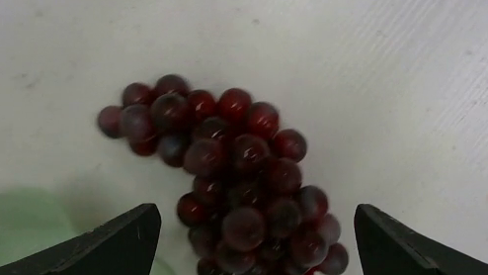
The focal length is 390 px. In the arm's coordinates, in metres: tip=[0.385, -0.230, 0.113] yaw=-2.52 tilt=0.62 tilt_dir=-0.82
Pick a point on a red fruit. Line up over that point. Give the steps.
Red fruit: pixel (288, 144)
Going straight down, the gripper lands at: (265, 182)
Gap right in the picture ≈ 0.010 m
Gap up in the picture ≈ 0.015 m
Picture right, in the arm's axes = (cos(yaw), sin(yaw)) = (cos(-2.52), sin(-2.52)) = (-0.813, -0.582)
Picture up, in the arm's axes = (-sin(yaw), cos(yaw)) = (0.582, -0.813)
Move = gap right × picture right + gap up × picture up = 0.010 × (-0.813, -0.582) + 0.015 × (0.582, -0.813) = (0.001, -0.018) m
Goal = tip + move = (0.385, -0.230) + (0.001, -0.018) = (0.386, -0.248) m
Distance to move = √(0.001² + (-0.018)²) = 0.018 m
Lined up to begin with (within 0.02 m)? 0.018 < 0.02, so yes
